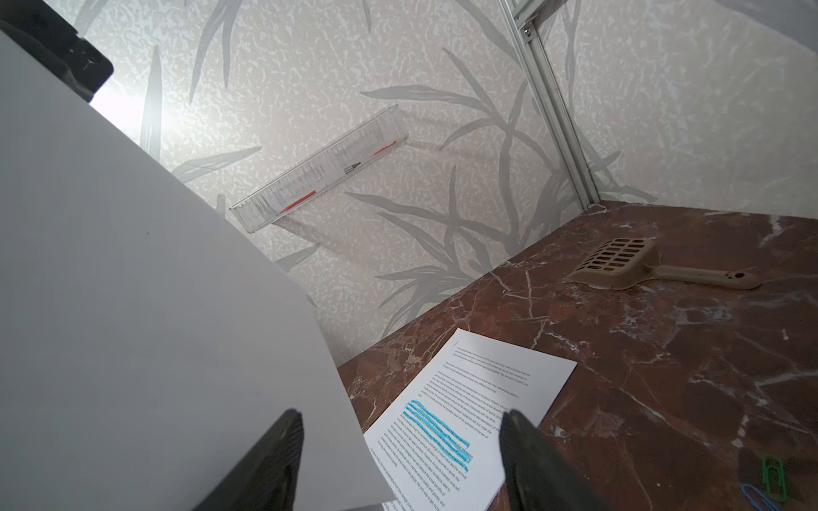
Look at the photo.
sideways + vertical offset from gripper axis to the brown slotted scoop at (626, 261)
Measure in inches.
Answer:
Right: 12.1 inches / down: 3.6 inches
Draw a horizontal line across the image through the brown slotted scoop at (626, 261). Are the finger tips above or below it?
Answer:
Below
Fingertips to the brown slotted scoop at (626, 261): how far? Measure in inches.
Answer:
Approx. 17.0 inches
